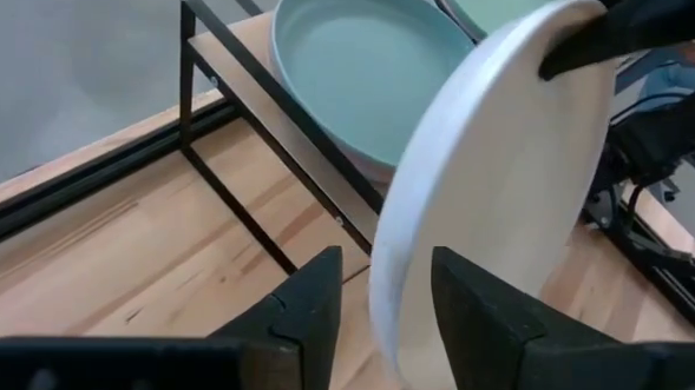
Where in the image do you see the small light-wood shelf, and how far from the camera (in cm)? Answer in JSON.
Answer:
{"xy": [287, 110], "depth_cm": 23.0}

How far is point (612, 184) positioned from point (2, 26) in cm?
173.9

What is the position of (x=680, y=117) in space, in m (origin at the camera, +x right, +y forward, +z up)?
(0.386, 0.429, 0.090)

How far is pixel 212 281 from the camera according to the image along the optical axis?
0.344 m

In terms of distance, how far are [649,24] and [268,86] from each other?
0.187 metres

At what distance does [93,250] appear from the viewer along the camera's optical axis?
32.0cm

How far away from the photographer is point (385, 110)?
0.902 ft

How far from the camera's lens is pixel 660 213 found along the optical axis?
2.146 feet

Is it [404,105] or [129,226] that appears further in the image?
[129,226]

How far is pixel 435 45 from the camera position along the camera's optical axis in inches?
12.62

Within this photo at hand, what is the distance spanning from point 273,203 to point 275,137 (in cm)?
15.2

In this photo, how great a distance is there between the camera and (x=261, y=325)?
0.062 meters

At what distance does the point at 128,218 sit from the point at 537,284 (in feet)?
1.089

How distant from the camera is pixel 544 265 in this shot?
0.239 meters

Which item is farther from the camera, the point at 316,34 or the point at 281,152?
the point at 316,34

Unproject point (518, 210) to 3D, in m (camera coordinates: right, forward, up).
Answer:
(0.104, 0.228, -0.009)

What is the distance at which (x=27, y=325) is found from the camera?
284mm
